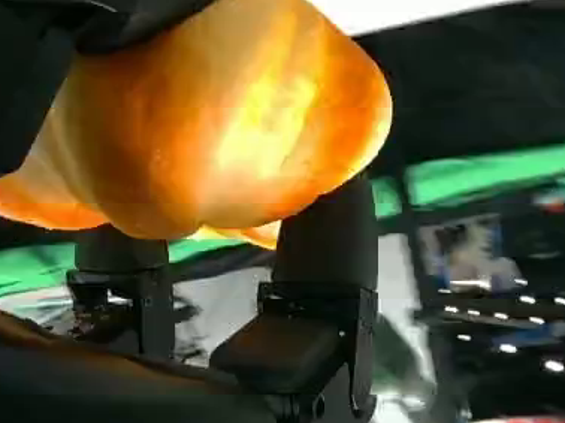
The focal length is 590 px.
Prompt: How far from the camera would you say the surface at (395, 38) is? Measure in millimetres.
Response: Roughly 753 millimetres

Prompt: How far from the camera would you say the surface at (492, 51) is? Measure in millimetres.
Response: Roughly 766 millimetres

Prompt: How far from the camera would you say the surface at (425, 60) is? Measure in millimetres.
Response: Roughly 758 millimetres

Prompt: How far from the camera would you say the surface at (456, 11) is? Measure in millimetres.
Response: Roughly 444 millimetres

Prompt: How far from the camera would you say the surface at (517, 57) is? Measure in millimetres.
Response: Roughly 769 millimetres

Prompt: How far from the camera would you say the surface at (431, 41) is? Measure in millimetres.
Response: Roughly 759 millimetres

